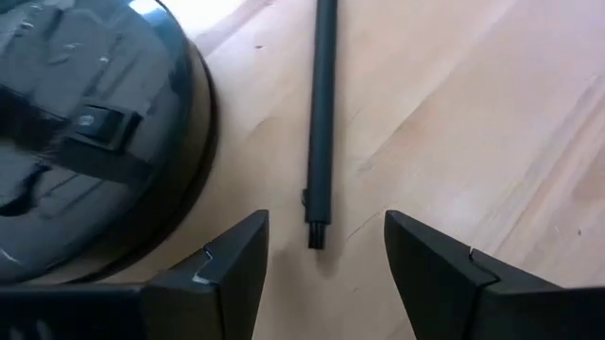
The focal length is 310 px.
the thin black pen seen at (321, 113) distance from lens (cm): 12.3
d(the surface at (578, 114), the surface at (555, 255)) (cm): 5.9
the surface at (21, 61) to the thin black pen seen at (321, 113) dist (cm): 10.8
